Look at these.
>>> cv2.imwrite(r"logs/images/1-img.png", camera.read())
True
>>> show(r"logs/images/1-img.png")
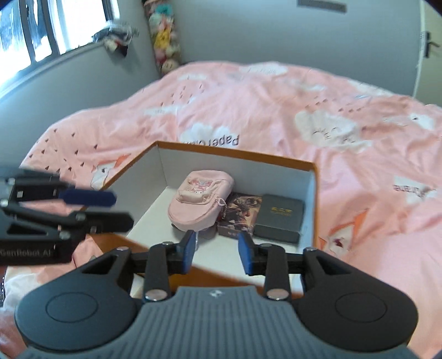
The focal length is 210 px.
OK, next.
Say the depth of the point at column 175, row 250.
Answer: 9.6 centimeters
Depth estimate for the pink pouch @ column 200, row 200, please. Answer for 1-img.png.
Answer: 33.0 centimeters
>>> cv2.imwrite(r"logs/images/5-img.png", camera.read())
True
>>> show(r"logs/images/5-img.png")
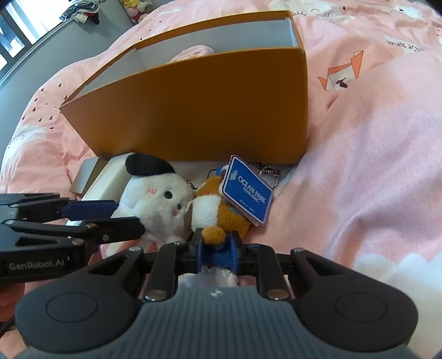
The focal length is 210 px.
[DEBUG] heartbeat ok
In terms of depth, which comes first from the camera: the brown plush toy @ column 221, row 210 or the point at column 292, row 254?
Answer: The point at column 292, row 254
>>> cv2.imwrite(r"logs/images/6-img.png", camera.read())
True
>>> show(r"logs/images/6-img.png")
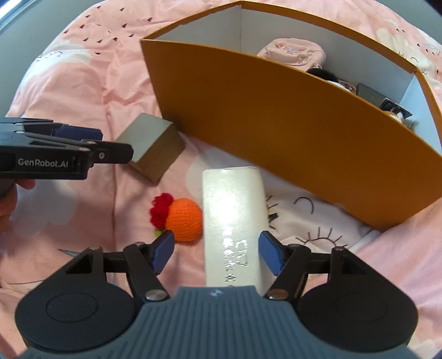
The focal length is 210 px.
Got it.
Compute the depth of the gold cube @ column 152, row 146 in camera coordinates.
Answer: 20.4 centimeters
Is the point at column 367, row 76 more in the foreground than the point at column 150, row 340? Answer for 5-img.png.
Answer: No
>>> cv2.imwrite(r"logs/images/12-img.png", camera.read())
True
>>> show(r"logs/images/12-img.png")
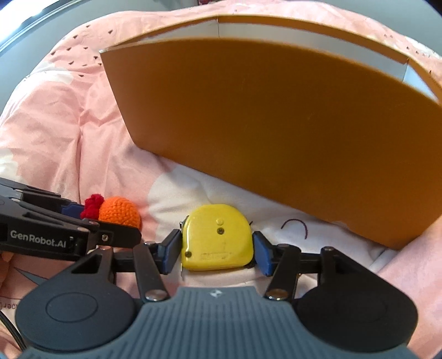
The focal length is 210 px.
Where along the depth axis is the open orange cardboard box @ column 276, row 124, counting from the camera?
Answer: 10.9 centimeters
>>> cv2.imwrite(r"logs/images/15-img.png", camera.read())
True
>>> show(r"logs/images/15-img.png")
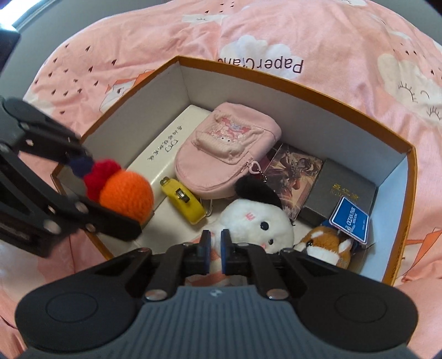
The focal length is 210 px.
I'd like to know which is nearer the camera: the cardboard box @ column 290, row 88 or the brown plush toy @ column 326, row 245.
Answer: The brown plush toy
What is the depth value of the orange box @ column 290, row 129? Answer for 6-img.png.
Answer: 14.6 centimeters
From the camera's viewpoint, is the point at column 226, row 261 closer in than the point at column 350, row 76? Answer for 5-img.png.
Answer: Yes
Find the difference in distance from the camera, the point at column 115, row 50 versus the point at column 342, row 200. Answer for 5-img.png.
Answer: 40.0 centimeters
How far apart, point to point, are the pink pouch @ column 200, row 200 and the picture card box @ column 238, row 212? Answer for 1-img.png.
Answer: 7.3 centimeters
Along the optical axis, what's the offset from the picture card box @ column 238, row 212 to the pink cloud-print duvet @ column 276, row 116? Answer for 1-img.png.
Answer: 10.4 centimeters
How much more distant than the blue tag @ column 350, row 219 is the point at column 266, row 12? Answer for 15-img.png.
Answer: 13.8 centimeters
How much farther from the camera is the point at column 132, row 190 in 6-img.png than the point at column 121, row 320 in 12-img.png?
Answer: 18.5 centimeters
